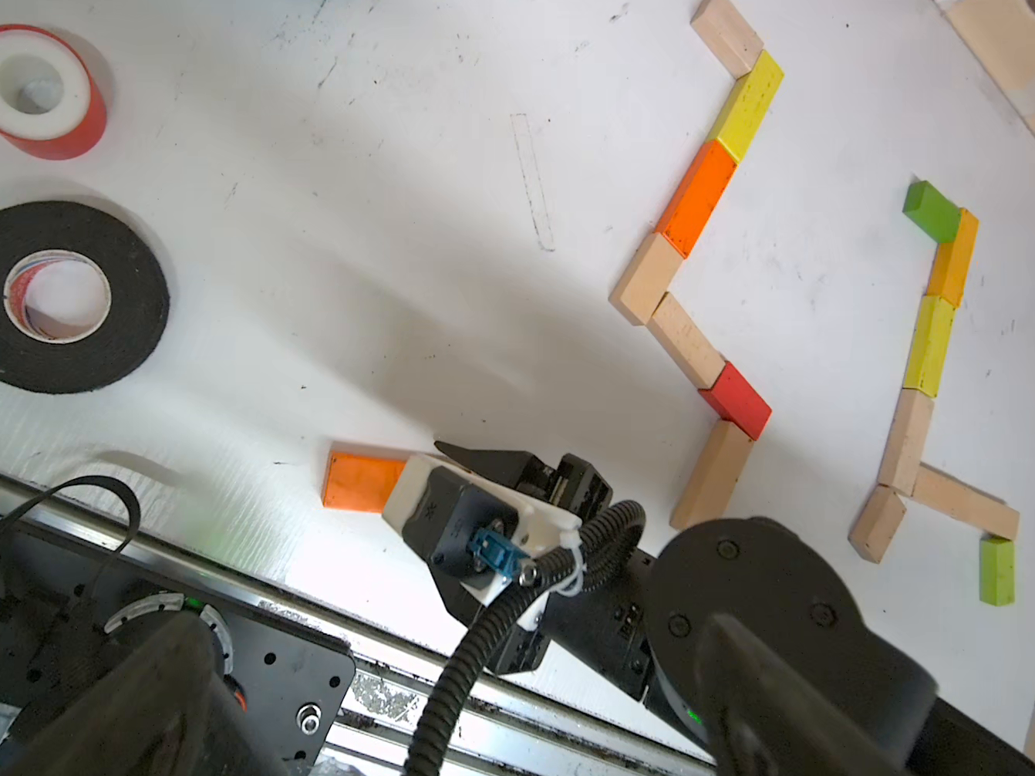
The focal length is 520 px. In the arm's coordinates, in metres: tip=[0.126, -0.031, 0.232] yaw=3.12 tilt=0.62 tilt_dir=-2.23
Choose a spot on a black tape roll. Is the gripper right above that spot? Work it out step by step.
Black tape roll: pixel (55, 295)
Spot straight below the gripper: (306, 452)
Gap right in the image ≈ -0.122 m
Gap up in the image ≈ 0.081 m
Image right, in the arm's axes = (cos(yaw), sin(yaw)) = (cos(3.12), sin(3.12)) = (-1.000, 0.022)
Image up, in the arm's axes = (-sin(yaw), cos(yaw)) = (-0.022, -1.000)
Move = gap right × image right + gap up × image up = -0.122 × (-1.000, 0.022) + 0.081 × (-0.022, -1.000) = (0.120, -0.084) m
New position = tip + move = (0.126, -0.031) + (0.120, -0.084) = (0.246, -0.115) m
Distance to move = √(0.120² + (-0.084)²) = 0.146 m
Lined up (within 0.02 m)? 0.146 ≥ 0.02, so no
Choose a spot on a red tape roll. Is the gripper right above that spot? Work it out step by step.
Red tape roll: pixel (33, 92)
Spot straight below the gripper: (306, 452)
Gap right in the image ≈ -0.128 m
Gap up in the image ≈ 0.170 m
Image right, in the arm's axes = (cos(yaw), sin(yaw)) = (cos(3.12), sin(3.12)) = (-1.000, 0.022)
Image up, in the arm's axes = (-sin(yaw), cos(yaw)) = (-0.022, -1.000)
Move = gap right × image right + gap up × image up = -0.128 × (-1.000, 0.022) + 0.170 × (-0.022, -1.000) = (0.124, -0.173) m
New position = tip + move = (0.126, -0.031) + (0.124, -0.173) = (0.250, -0.204) m
Distance to move = √(0.124² + (-0.173)²) = 0.213 m
Lined up (within 0.02 m)? 0.213 ≥ 0.02, so no
